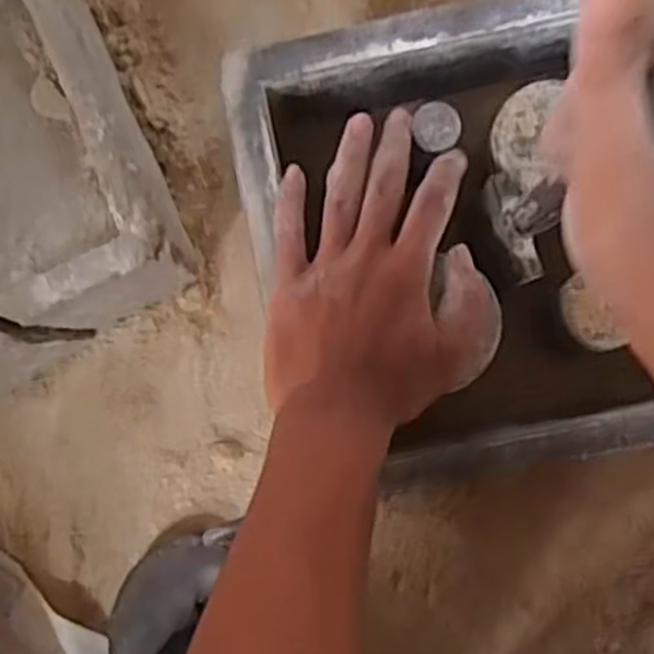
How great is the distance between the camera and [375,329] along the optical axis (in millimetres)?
409

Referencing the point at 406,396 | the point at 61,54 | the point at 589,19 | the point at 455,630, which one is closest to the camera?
the point at 589,19

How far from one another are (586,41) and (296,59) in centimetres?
22.9

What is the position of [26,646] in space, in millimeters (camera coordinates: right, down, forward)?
(-212, 225, 567)

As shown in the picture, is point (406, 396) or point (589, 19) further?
point (406, 396)

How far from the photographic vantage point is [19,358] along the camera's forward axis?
0.516 metres

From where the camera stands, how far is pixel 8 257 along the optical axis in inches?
19.22

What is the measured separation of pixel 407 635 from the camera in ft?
1.842

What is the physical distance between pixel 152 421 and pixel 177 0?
28.1 centimetres

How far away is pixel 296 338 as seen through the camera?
0.420 meters

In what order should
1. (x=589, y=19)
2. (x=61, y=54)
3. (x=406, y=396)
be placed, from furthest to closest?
(x=61, y=54)
(x=406, y=396)
(x=589, y=19)

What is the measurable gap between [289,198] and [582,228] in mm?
202

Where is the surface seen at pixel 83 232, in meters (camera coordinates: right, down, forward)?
(-0.147, -0.055, 0.509)

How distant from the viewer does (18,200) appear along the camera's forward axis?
1.631 feet

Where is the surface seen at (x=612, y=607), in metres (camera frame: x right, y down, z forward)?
(0.193, 0.190, 0.554)

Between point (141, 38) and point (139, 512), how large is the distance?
0.318 m

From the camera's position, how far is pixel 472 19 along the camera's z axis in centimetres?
44.7

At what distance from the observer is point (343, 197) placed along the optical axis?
43.1 cm

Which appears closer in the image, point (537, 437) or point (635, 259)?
point (635, 259)

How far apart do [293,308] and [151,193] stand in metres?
0.129

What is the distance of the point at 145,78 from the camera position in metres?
0.569

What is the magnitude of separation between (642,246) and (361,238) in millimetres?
179

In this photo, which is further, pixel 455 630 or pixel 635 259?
pixel 455 630
